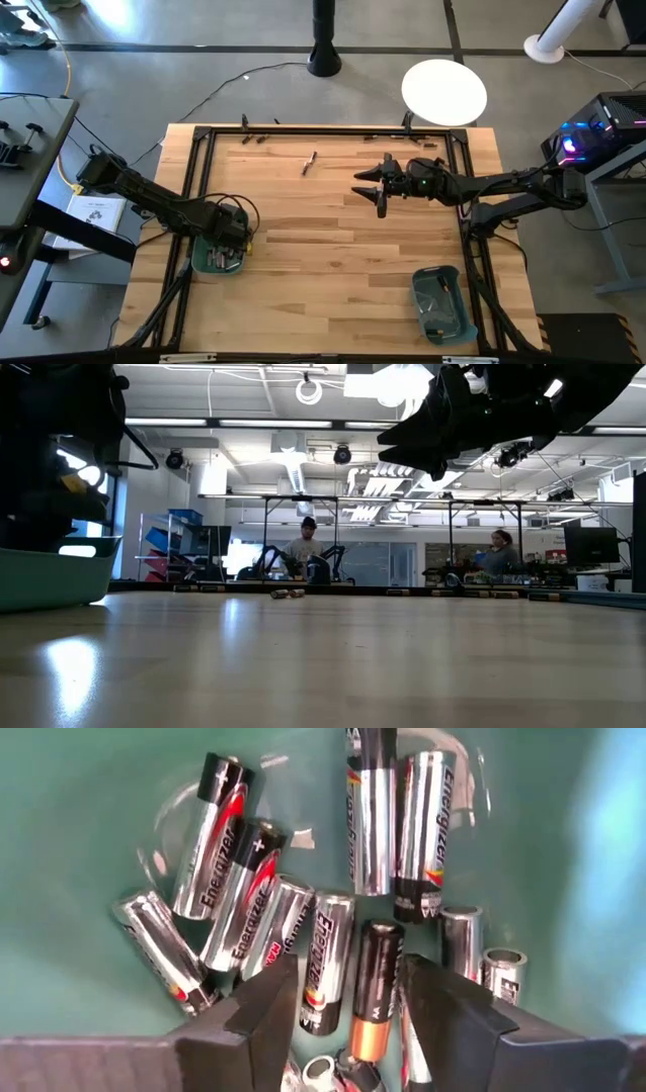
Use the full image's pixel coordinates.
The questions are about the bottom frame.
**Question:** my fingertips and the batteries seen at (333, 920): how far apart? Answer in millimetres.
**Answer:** About 21 millimetres.

